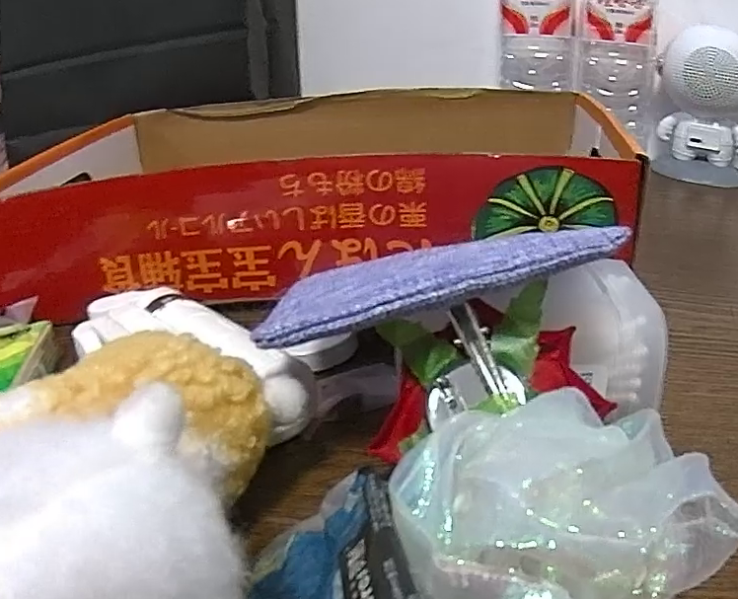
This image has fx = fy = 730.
depth to pixel x=276, y=217: 30.3 cm.
viewer distance to pixel x=184, y=133: 52.1 cm.
pixel x=394, y=129 depth value: 49.9 cm.
